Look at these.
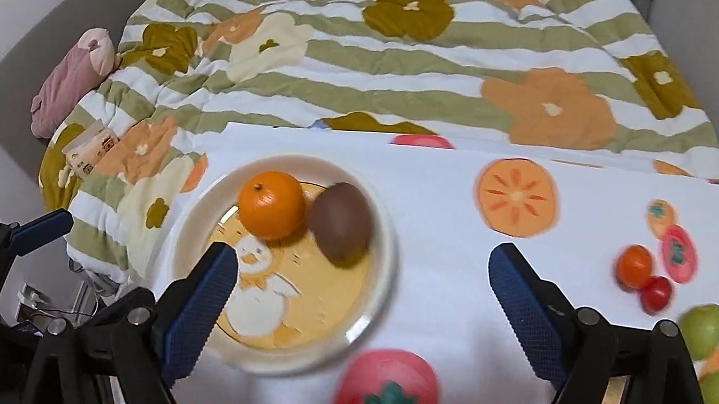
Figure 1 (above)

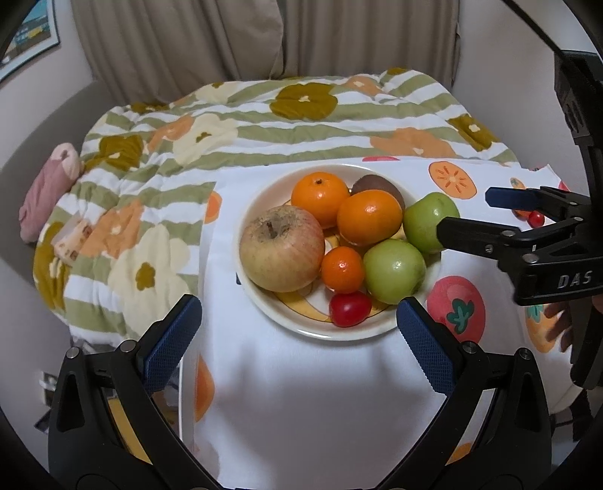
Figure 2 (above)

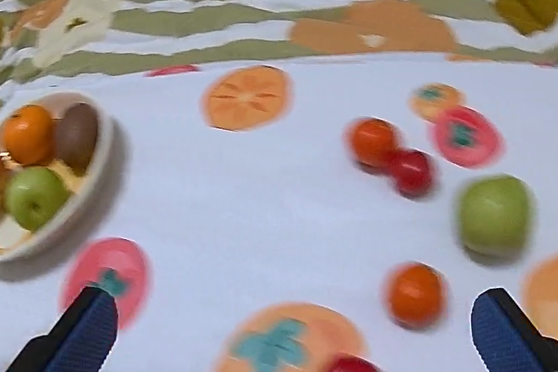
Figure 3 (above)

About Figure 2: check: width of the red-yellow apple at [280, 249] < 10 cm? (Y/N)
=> Y
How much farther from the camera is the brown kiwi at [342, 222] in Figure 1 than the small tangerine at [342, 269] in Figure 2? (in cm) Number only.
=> 8.0
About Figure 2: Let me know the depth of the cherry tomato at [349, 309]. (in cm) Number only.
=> 17.0
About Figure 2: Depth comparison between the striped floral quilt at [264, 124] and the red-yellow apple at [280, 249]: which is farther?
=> striped floral quilt
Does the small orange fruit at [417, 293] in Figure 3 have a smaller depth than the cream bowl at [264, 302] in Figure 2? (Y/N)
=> N
